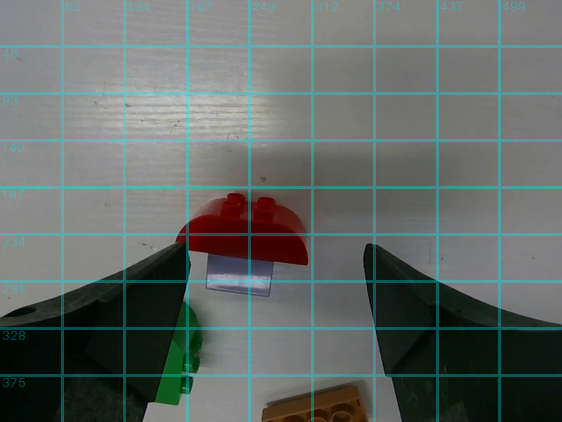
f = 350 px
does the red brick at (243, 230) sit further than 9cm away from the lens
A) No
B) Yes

B

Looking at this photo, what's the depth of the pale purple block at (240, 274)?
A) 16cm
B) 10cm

A

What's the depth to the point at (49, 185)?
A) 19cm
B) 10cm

A

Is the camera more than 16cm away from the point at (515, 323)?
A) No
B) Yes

A

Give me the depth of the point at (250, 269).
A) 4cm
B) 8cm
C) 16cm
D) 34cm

C

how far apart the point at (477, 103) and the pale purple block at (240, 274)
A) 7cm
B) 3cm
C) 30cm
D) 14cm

D

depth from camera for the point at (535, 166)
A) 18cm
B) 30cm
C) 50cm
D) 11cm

A

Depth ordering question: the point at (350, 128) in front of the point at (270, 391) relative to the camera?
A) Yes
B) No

A

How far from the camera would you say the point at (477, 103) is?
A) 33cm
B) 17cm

B

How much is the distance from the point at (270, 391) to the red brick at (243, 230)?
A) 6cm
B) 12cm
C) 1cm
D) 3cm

B

